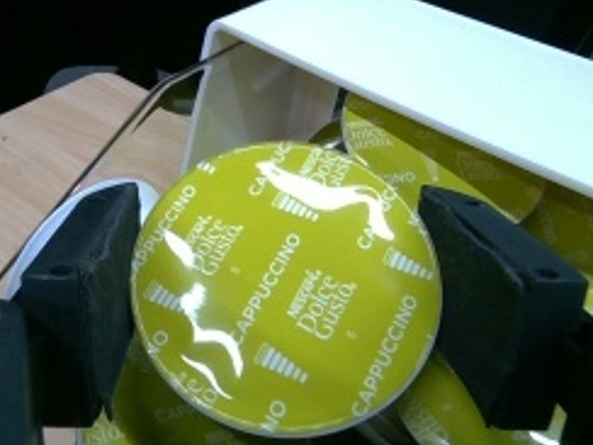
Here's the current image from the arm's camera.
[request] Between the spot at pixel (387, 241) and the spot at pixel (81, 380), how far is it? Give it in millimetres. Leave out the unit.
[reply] 50
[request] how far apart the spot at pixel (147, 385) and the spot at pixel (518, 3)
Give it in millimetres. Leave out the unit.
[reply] 1561
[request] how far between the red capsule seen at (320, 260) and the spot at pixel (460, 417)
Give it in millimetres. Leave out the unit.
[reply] Not visible
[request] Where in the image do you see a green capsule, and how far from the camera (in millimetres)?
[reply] (285, 285), 83 millimetres
